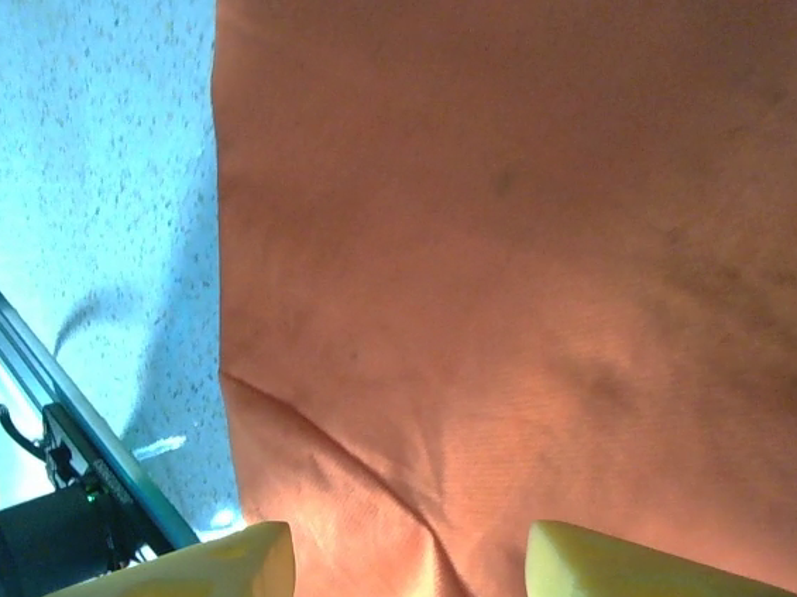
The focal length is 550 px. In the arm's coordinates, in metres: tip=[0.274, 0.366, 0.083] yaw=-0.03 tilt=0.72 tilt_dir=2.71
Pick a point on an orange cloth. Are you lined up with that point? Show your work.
Orange cloth: pixel (535, 236)
Spot straight below the gripper: (574, 434)
Gap right in the picture ≈ -0.013 m
Gap up in the picture ≈ 0.051 m
Picture right, in the arm's axes = (cos(yaw), sin(yaw)) = (cos(-0.03), sin(-0.03)) = (1.000, -0.030)
Picture up, in the arm's axes = (-sin(yaw), cos(yaw)) = (0.030, 1.000)
Move = gap right × picture right + gap up × picture up = -0.013 × (1.000, -0.030) + 0.051 × (0.030, 1.000) = (-0.011, 0.051) m
Target = tip + move = (0.274, 0.366) + (-0.011, 0.051) = (0.263, 0.417) m
Distance to move = √((-0.011)² + 0.051²) = 0.052 m
Lined up (within 0.02 m)? 0.052 ≥ 0.02, so no
